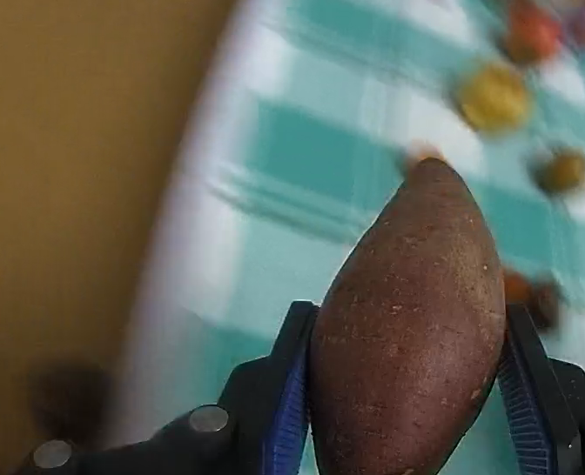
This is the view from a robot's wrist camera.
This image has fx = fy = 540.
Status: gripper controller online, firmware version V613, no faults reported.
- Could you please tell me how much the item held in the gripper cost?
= I'm sorry, but the photo can't tell me what it cost.
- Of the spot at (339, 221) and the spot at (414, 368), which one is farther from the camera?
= spot at (339, 221)
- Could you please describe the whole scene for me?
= A dark gripper is holding a brownish-red, tapered object that looks like a sweet potato. Below it is a blurry teal and white patterned surface with several small, roundish items in red, yellow and brown tones. A plain brown area fills the left side of the view.
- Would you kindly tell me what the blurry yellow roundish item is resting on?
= It is resting on a teal and white patterned surface.
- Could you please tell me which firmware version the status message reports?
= Firmware version V613.
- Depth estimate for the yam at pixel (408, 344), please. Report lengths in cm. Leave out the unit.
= 9.5
